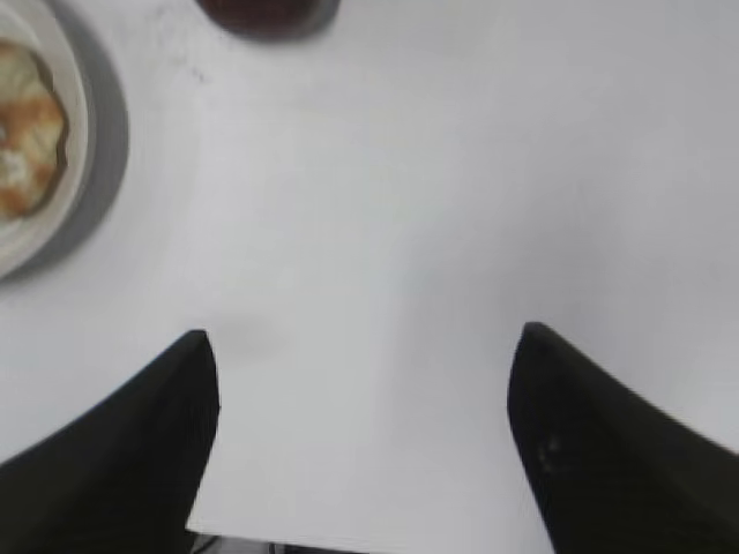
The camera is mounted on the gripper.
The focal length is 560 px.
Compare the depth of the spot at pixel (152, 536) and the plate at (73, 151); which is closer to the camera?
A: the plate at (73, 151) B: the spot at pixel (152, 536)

B

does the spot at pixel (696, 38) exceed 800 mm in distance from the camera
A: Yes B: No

B

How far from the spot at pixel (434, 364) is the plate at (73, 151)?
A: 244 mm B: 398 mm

A

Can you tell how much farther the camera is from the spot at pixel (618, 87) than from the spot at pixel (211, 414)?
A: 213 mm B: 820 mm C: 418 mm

A

